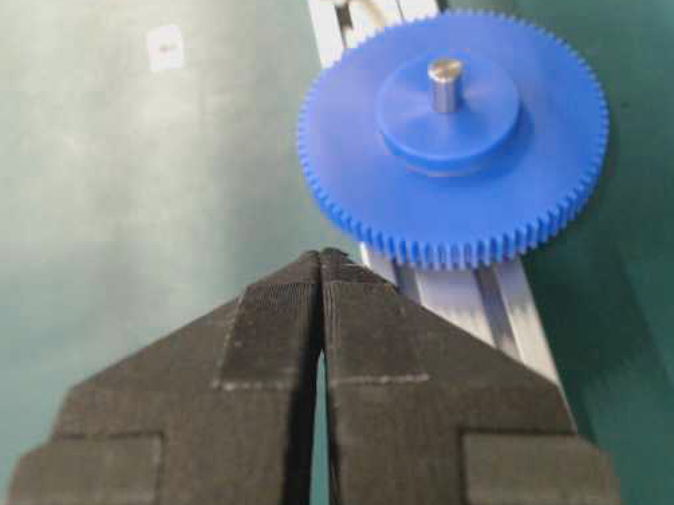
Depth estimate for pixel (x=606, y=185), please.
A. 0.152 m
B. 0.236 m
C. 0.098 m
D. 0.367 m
D.
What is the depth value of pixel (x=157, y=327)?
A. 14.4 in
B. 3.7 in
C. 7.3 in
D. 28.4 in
A.
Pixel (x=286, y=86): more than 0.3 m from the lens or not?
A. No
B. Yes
B.
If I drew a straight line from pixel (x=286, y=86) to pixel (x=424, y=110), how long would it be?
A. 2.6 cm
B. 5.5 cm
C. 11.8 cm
C.
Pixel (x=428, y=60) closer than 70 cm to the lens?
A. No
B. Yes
B.
